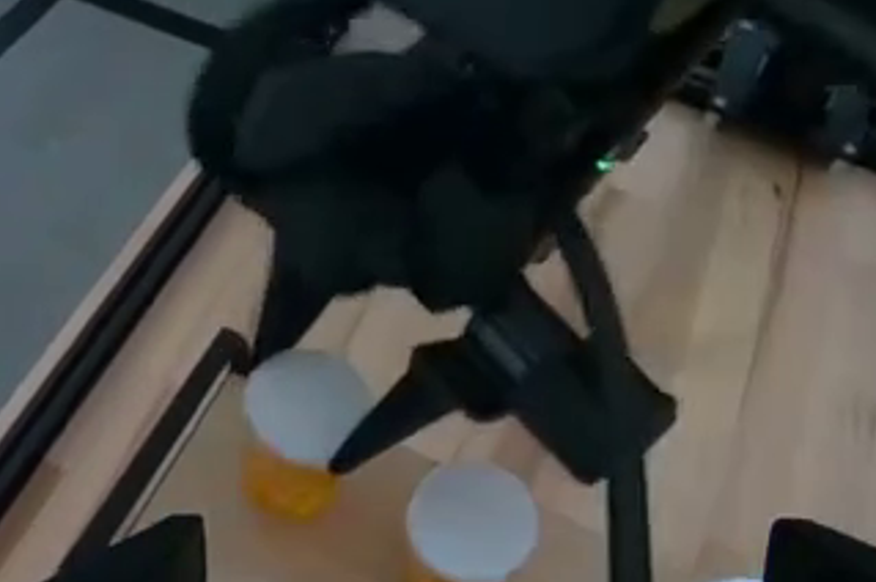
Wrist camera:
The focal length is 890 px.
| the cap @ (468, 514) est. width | 4.5 cm |
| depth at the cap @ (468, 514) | 31.2 cm |
